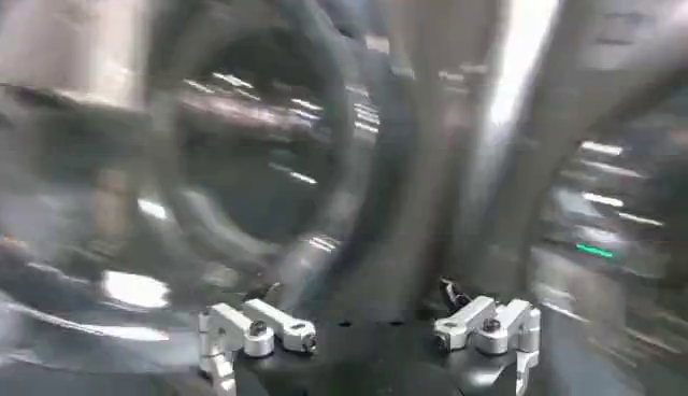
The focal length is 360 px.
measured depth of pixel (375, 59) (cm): 56
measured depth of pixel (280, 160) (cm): 64
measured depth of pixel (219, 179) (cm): 67
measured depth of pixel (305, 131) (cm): 62
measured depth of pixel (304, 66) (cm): 59
